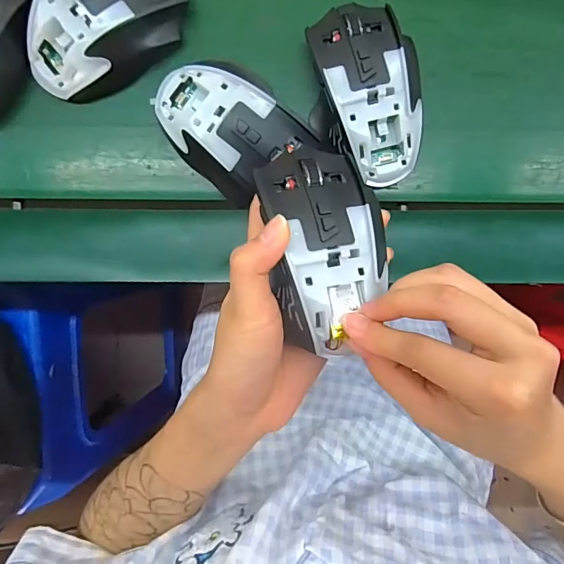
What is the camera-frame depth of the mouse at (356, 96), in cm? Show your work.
Opposite edges: (357, 3), (374, 188)
Physical size parallel to the image plane ~ 12.2 cm
Apparent size = sqrt((374 - 357)**2 + (188 - 3)**2) = 186 px
Focal length ~ 430 px
Distance = focal length * physical size / apparent size = 430 * 12.2 / 186 = 28.2 cm
